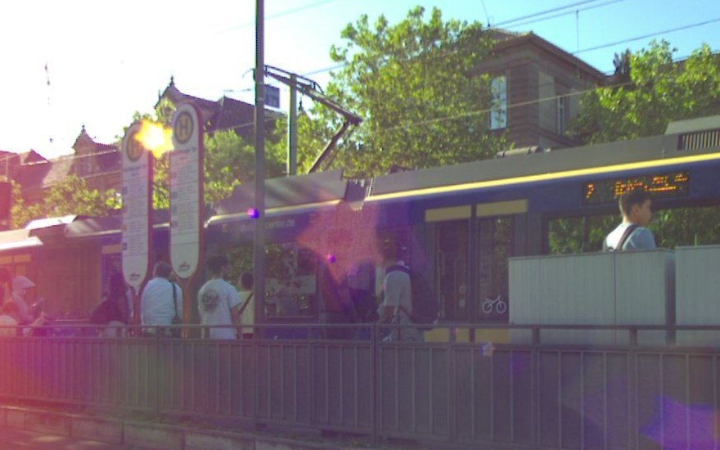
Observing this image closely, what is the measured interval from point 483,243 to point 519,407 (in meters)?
7.50

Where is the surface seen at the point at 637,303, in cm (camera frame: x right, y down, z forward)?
(178, 49, 511)

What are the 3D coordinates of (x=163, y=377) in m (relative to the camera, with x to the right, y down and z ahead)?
(-1.94, 1.48, 8.12)

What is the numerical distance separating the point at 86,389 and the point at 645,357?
6258 millimetres

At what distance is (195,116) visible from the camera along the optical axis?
329 inches

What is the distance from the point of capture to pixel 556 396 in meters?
5.27

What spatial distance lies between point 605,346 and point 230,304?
4.64 m

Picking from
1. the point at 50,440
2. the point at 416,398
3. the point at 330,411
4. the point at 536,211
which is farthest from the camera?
the point at 536,211

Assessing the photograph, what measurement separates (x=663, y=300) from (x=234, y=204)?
958 centimetres

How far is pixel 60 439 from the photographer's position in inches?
353

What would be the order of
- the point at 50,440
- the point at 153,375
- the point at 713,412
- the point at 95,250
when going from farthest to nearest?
the point at 95,250 → the point at 50,440 → the point at 153,375 → the point at 713,412

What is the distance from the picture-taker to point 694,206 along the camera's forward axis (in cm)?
837

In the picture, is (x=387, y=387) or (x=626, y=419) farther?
(x=387, y=387)

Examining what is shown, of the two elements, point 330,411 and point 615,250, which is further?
point 330,411

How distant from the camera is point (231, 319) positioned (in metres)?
8.72

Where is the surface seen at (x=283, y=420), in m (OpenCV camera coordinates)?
(-0.65, 1.63, 6.95)

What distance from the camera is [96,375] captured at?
883cm

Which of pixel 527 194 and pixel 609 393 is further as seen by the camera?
pixel 527 194

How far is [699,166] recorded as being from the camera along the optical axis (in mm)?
8478

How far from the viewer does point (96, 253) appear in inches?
625

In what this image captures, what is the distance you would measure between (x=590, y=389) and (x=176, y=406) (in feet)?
14.1

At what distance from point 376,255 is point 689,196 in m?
3.98

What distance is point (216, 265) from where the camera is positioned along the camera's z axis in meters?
8.84
